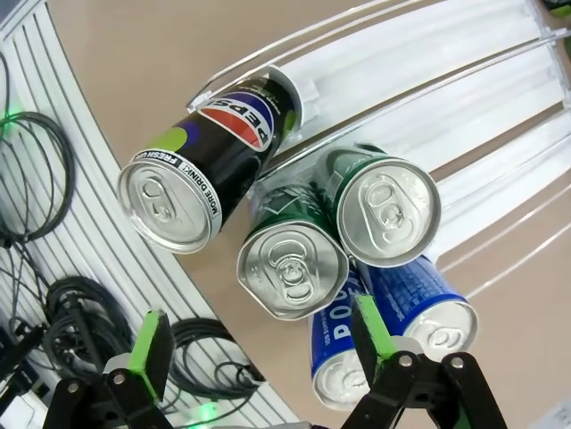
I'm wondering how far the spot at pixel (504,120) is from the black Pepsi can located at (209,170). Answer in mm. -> It comes to 257 mm.
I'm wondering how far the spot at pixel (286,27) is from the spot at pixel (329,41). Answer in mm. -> It comes to 43 mm.
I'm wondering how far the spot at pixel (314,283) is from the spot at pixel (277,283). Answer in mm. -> It comes to 19 mm.
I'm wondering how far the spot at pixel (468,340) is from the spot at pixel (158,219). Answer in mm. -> It comes to 176 mm.
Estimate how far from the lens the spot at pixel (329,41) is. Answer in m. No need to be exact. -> The depth is 0.26 m.
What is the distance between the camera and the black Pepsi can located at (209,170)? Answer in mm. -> I'd say 145 mm.
